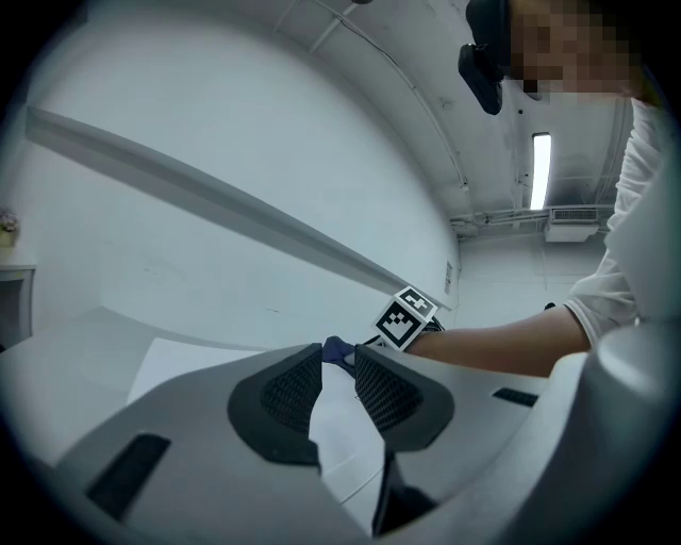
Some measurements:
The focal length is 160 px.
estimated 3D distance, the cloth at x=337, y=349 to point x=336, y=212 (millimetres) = 794
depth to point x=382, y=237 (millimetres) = 1197
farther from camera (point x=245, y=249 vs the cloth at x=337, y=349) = point x=245, y=249
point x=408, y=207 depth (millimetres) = 1461
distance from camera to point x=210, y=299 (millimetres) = 633
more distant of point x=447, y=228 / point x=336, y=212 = point x=447, y=228
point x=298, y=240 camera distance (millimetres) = 921
